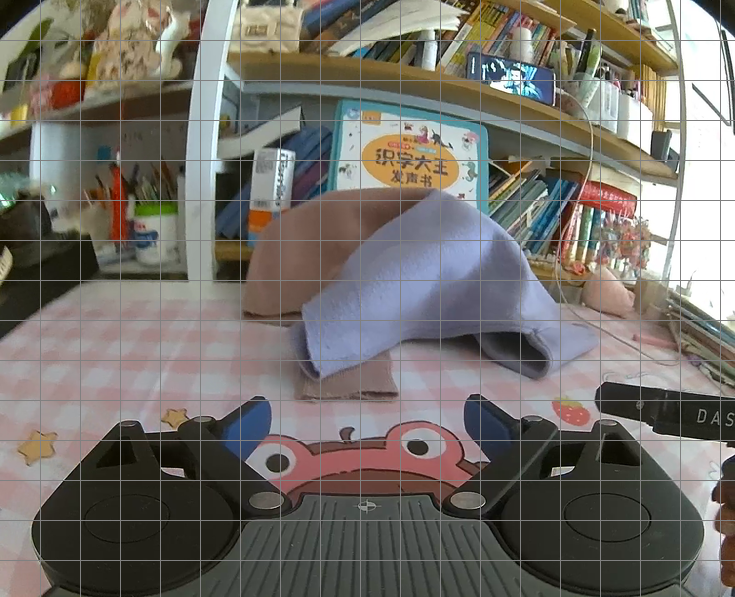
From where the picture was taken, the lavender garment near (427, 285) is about 11.7 inches away.
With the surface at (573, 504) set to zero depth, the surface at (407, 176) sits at 16.1 inches.
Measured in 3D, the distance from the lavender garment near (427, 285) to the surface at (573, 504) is 10.0 inches.
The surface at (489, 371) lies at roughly 11.8 inches from the camera.
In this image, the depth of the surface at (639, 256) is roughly 22.8 inches.
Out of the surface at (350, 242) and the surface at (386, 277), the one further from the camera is the surface at (350, 242).
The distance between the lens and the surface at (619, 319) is 19.3 inches.
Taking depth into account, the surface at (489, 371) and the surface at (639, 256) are 23.4 inches apart.
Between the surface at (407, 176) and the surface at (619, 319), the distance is 17.4 inches.
